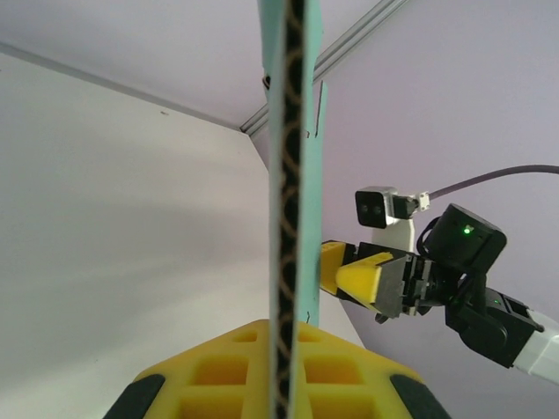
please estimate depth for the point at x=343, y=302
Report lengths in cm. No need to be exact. 85 cm.
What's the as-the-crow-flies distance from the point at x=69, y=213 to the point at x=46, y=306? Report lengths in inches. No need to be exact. 4 in.
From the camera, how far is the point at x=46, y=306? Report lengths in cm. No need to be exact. 32 cm.
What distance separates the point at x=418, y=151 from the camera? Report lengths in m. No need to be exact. 0.76 m.
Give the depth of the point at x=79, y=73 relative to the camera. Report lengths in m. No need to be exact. 0.58 m.
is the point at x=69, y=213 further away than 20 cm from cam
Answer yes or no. Yes.
